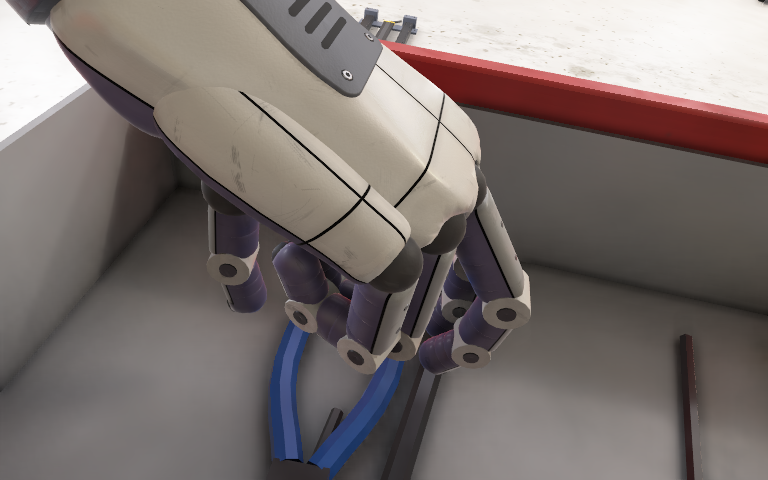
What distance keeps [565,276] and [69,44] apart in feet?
0.904

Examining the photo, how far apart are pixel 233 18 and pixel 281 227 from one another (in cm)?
4.5

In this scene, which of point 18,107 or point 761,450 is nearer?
point 761,450

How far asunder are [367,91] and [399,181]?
0.023 metres

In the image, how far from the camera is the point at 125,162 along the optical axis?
0.895 ft

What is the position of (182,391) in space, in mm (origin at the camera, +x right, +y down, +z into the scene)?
(-88, 66, 230)

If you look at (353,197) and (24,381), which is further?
(24,381)

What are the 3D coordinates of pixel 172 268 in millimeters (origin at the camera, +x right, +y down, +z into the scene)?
(-114, 15, 282)

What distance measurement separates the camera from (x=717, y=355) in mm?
281

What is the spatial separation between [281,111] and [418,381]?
0.515 feet

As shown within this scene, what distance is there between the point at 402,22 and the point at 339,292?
9.647 ft

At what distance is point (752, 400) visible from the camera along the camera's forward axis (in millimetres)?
262

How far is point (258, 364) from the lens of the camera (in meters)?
0.245

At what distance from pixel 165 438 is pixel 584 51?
10.089 feet

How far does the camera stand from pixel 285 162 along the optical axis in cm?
11.2

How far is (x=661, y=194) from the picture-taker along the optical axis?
0.271 m

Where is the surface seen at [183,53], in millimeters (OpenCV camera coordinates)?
(-41, -38, 107)

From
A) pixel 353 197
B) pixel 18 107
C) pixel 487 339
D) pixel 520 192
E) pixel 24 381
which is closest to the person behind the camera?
pixel 353 197

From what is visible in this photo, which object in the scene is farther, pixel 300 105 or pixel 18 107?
pixel 18 107

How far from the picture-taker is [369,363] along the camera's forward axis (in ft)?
0.485

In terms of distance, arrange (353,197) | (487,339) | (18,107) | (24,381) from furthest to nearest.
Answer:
(18,107)
(24,381)
(487,339)
(353,197)

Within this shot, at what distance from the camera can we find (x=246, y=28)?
112 mm

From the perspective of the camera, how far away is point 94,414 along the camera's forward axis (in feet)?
0.716
